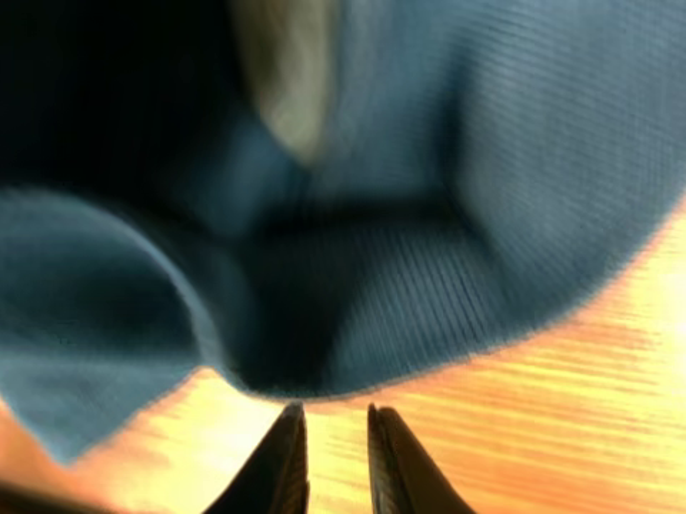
Operator: The spot at pixel 515,374 — depth? I need it in cm. Digits only.
Robot: 16.2
Operator: Which one is more distant from the lens: the spot at pixel 579,483 or the spot at pixel 613,397?
Robot: spot at pixel 579,483
Operator: depth check: the spot at pixel 465,466 beyond the spot at pixel 605,309?
Robot: Yes
Operator: What's the depth of the spot at pixel 606,407 in this frame? I need it in cm. Digits only.
Robot: 15.8
Operator: Quick one: depth of the spot at pixel 543,379? I need it in cm. Digits only.
Robot: 15.9
